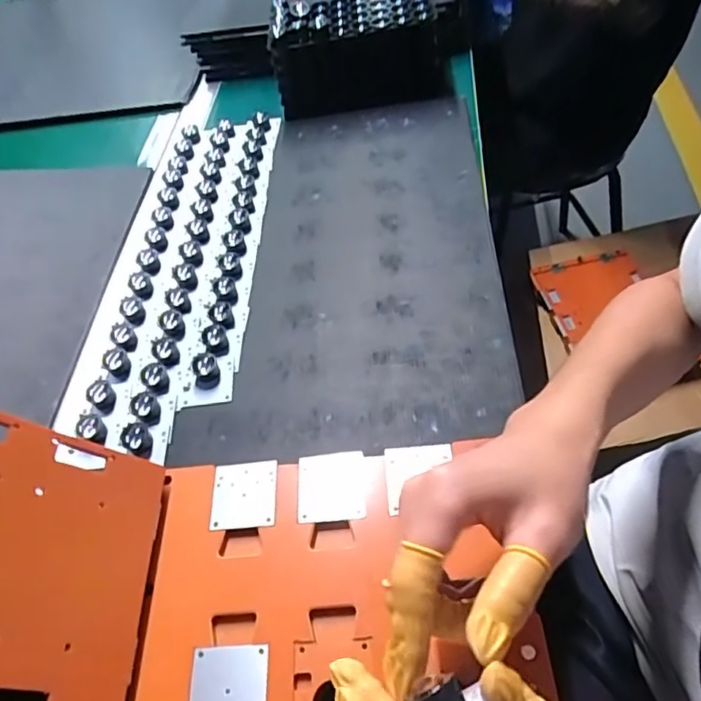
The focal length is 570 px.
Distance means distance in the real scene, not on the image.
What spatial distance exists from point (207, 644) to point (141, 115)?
730 millimetres

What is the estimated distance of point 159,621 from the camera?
0.340m

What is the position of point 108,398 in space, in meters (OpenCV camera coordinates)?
(-0.206, 0.041, 0.482)

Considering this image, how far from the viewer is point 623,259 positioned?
915 millimetres

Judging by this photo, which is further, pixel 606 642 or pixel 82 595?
pixel 606 642

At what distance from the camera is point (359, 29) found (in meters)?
0.656

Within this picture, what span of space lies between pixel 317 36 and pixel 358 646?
2.024 feet

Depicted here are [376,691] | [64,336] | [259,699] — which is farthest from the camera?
[64,336]

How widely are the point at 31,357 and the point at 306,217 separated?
301 mm

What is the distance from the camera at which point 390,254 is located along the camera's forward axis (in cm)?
55.1

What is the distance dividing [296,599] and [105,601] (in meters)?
0.111

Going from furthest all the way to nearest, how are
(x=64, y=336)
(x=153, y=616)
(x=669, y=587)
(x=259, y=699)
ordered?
(x=64, y=336), (x=669, y=587), (x=153, y=616), (x=259, y=699)

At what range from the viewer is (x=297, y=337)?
0.504 meters

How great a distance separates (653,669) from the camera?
0.422 metres

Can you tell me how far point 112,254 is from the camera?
608 millimetres

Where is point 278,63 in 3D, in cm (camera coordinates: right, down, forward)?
(-8.4, -33.0, 67.7)

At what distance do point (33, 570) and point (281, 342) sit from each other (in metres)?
0.263

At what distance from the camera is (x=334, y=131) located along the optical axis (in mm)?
683

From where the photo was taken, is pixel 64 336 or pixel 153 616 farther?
pixel 64 336

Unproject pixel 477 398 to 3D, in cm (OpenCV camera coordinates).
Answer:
(9.8, 3.7, 43.9)

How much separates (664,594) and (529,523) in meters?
0.267

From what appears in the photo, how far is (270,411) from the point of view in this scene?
45.7 cm
